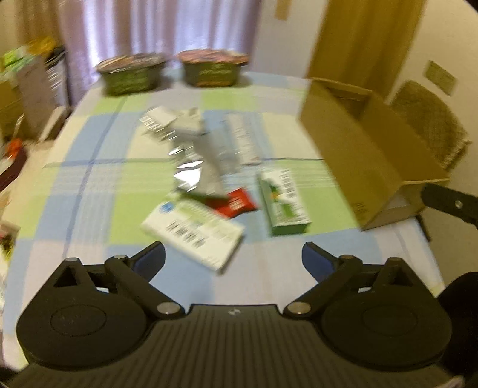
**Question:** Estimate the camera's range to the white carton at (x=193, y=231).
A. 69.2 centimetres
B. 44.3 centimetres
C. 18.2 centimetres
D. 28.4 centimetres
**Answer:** D

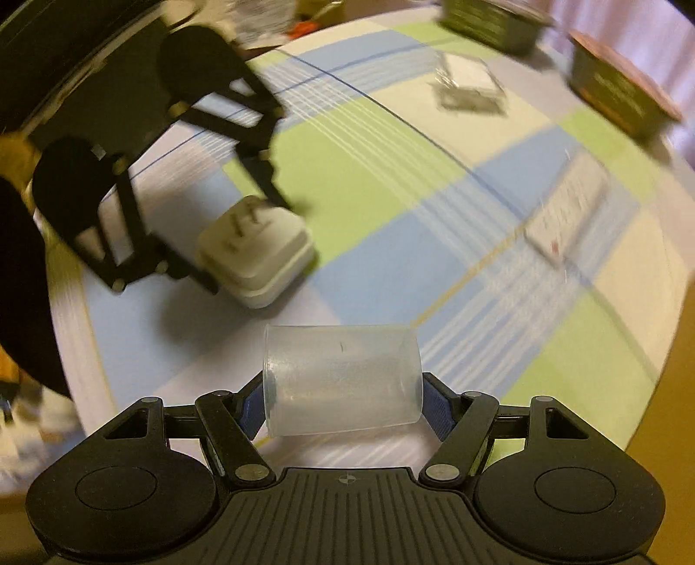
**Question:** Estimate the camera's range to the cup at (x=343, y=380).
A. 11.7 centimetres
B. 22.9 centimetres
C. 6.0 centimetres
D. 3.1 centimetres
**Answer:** A

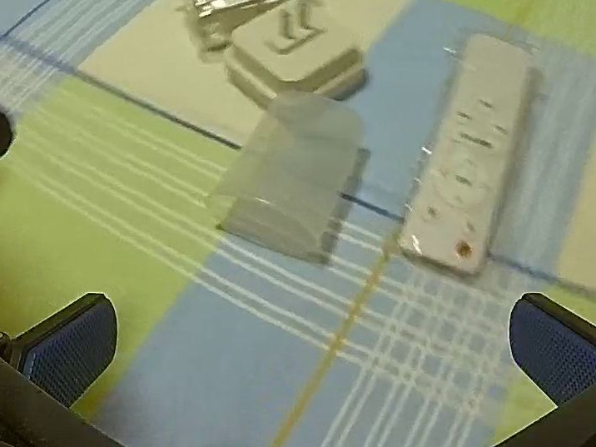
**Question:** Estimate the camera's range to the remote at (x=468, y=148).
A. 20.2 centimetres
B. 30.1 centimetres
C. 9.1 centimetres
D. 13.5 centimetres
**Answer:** B

